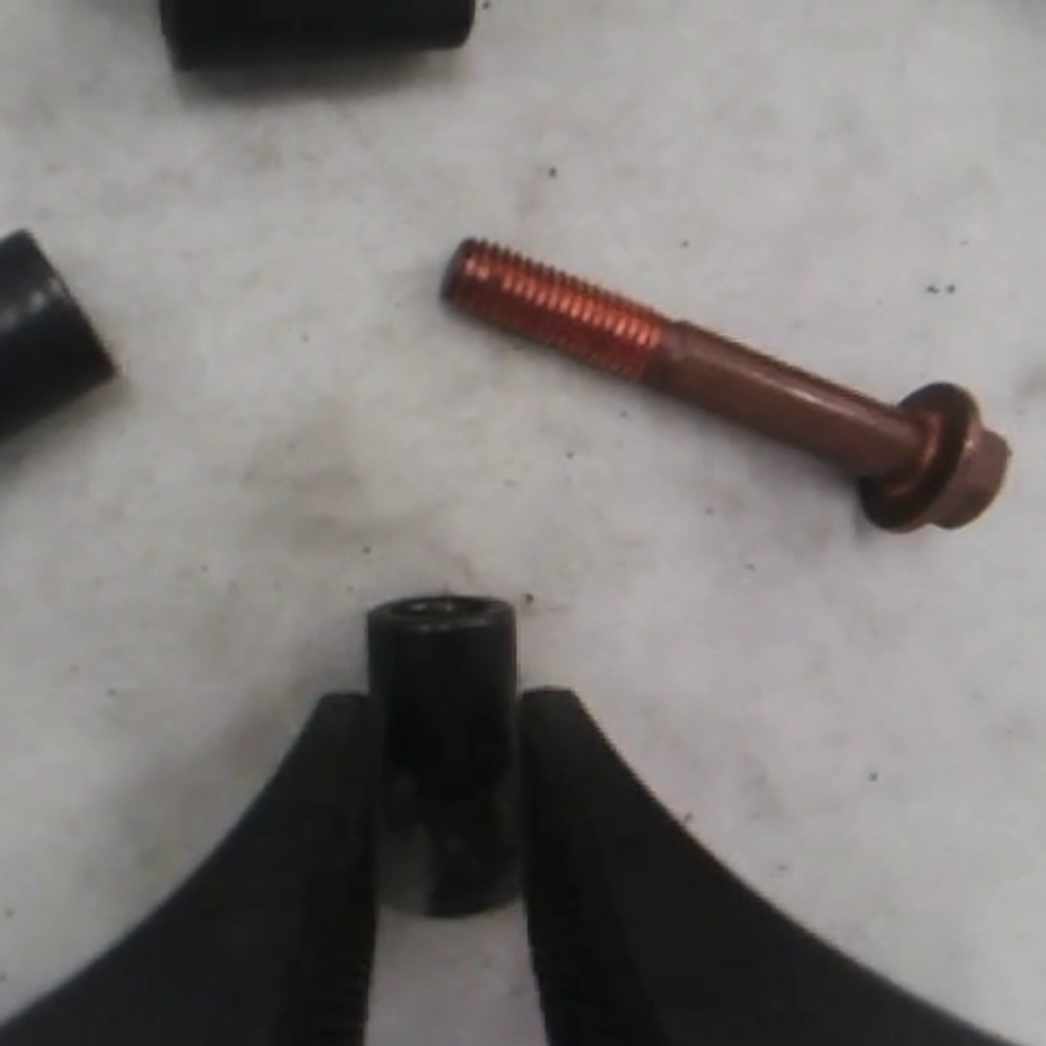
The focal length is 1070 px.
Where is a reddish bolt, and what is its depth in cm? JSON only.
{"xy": [927, 463], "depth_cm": 13.2}
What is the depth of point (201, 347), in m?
0.123
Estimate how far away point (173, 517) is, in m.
0.123
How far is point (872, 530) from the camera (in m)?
0.143
